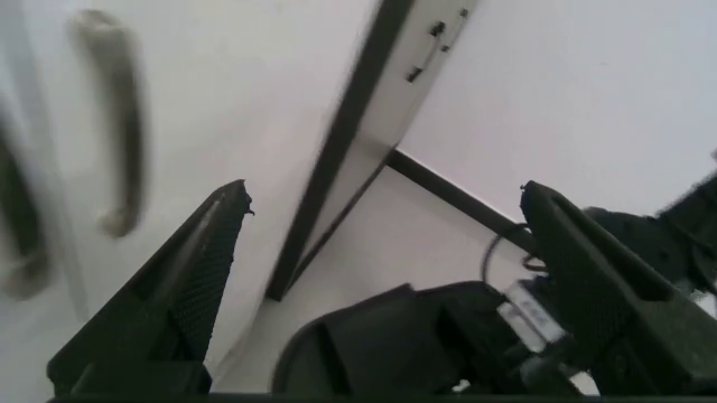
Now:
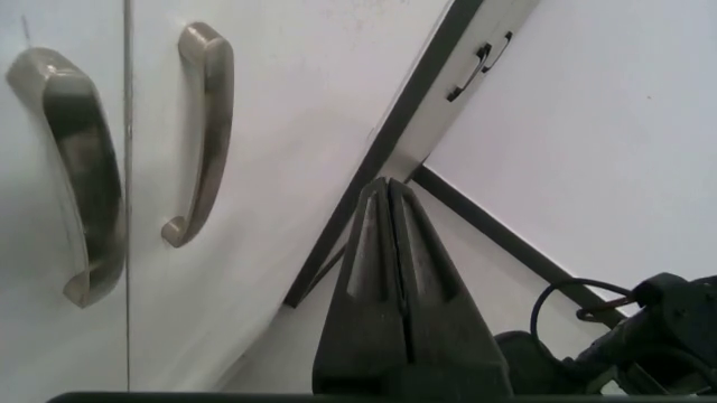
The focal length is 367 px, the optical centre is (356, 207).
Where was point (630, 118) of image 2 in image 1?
[588, 84]
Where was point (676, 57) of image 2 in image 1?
[625, 22]
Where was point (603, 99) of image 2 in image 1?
[561, 68]
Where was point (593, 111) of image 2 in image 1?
[553, 81]
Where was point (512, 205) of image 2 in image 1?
[486, 181]
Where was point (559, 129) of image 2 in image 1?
[523, 101]
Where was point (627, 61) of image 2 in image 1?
[581, 29]
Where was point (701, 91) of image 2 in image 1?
[651, 53]
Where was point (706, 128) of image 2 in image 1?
[659, 88]
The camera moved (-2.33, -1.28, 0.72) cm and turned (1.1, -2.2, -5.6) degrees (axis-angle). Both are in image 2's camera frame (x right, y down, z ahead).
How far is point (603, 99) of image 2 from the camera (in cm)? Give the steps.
In image 1: (561, 68)
Lens distortion: small
With the camera's turn undone = (561, 68) rotated by (-1.1, 2.2, 5.6) degrees = (591, 94)
Shift in x = 591 - 603 = -12 px
Pixels from centre = 591 - 356 = 235 px
Depth = (focal length × move right - pixels from centre × move ahead) / shift = (367 × (-2.33) - 235 × 0.72) / (-12) = (-855.11 - 169.2) / (-12) = -1024.31 / (-12) = 85.4 cm
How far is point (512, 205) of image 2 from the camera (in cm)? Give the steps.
In image 1: (486, 181)
Lens distortion: small
With the camera's turn undone = (486, 181) rotated by (-1.1, 2.2, 5.6) degrees = (504, 201)
Shift in x = 504 - 512 = -8 px, too small to triangulate
Depth ≈ 105.9 cm
